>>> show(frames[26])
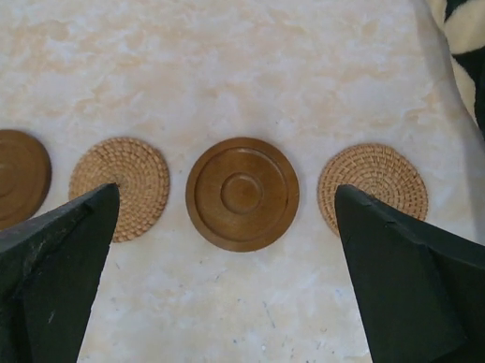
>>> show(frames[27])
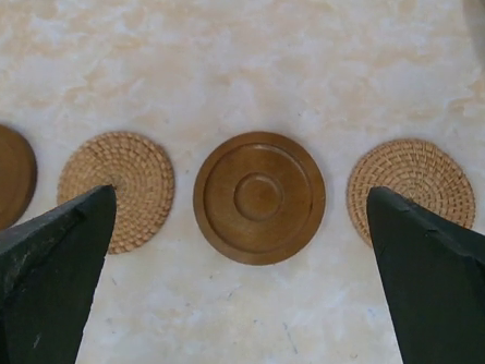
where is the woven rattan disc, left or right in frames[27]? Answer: Left.
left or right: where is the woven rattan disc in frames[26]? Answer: Left.
